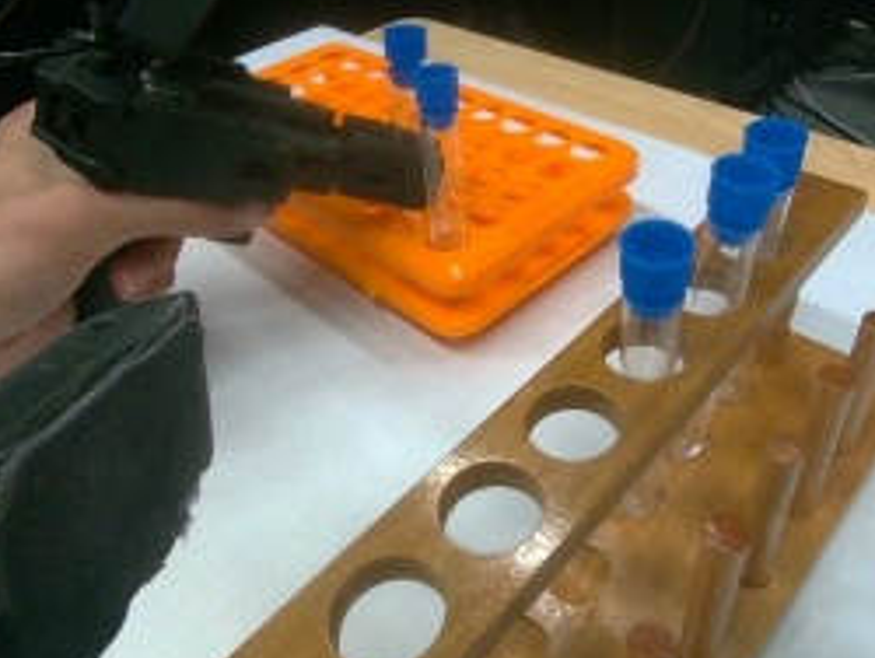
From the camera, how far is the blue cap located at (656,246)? About 17.0 cm.
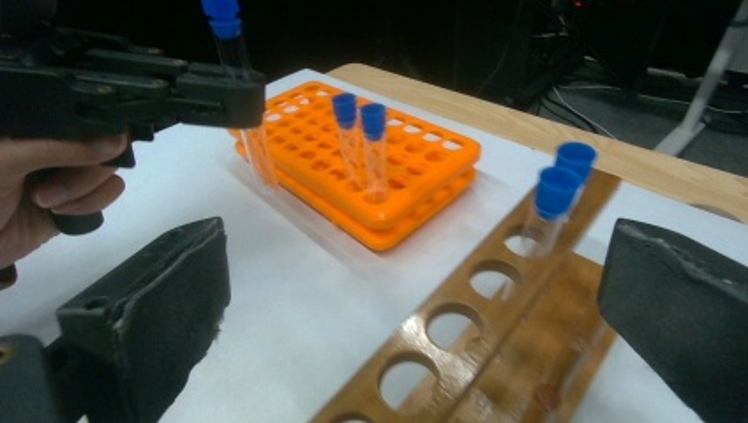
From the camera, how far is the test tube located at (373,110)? About 23.3 cm.
